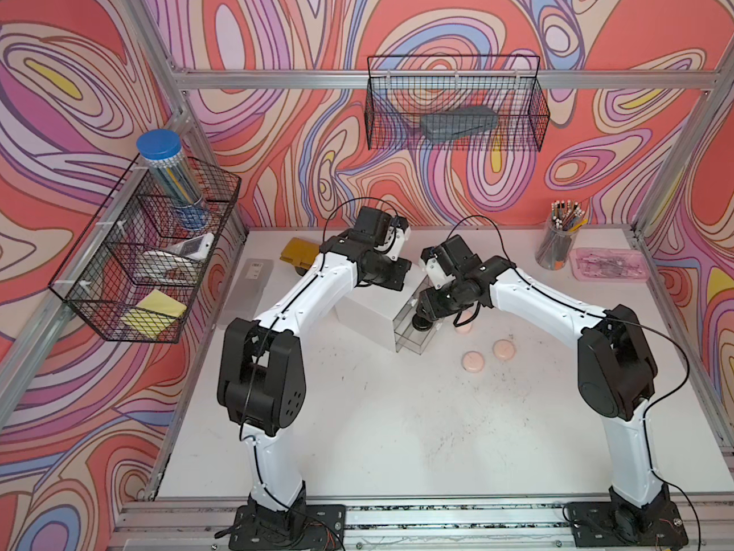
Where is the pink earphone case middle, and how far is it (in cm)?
(504, 349), 95.6 cm
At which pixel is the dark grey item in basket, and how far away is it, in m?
(467, 119), 0.895 m
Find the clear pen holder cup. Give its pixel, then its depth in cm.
(557, 245), 108.4 cm
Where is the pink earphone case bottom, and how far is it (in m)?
(472, 361), 0.942 m
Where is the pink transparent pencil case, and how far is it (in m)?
(593, 264), 1.136 m
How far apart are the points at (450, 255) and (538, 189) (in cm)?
53.6
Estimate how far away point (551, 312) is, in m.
0.591
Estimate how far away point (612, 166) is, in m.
1.122
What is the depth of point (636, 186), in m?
1.171
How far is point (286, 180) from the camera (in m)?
1.135
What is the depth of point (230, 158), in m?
1.073
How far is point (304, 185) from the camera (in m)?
1.151
